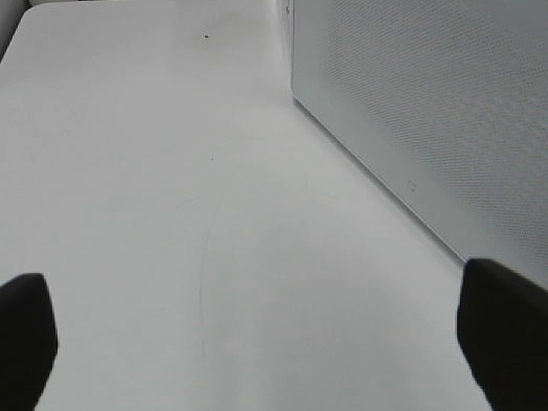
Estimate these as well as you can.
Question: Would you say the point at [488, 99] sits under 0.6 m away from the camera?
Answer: Yes

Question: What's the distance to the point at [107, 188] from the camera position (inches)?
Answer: Approximately 19.0 in

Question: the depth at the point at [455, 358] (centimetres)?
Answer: Approximately 37.9 cm

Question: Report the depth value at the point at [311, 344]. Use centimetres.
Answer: Approximately 38.5 cm

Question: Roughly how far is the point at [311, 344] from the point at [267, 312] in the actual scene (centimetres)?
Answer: Approximately 4.1 cm

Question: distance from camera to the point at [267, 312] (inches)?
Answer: Approximately 15.8 in

